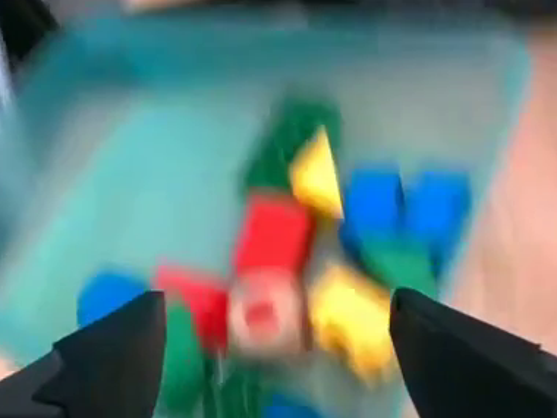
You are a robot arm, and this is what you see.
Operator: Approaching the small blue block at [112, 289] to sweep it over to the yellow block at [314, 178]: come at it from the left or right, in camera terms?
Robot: Left.
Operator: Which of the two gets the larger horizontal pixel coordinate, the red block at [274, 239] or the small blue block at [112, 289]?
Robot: The red block.
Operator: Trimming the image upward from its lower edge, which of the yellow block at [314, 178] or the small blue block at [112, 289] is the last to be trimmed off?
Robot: The yellow block.
